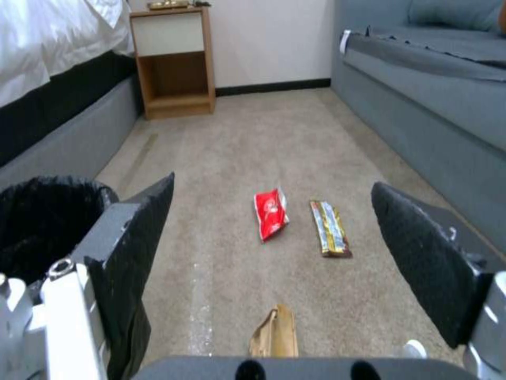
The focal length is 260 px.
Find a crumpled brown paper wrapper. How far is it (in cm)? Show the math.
Pixel: (274, 333)
Edge pixels: (255, 330), (295, 330)
Size in the image = 295 − 255 = 40 px
Real size ≈ 7.7 cm
Depth = focal length × real size / size in the image = 260 × 7.7 / 40 = 50.0 cm
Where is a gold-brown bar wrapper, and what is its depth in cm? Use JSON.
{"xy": [330, 229], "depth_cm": 70.3}
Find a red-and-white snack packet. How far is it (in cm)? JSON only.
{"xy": [271, 213], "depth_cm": 73.0}
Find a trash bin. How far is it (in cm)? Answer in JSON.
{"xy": [37, 221], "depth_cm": 41.1}
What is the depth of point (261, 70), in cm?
176.9
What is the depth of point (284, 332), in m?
0.473
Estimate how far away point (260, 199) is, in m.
0.797
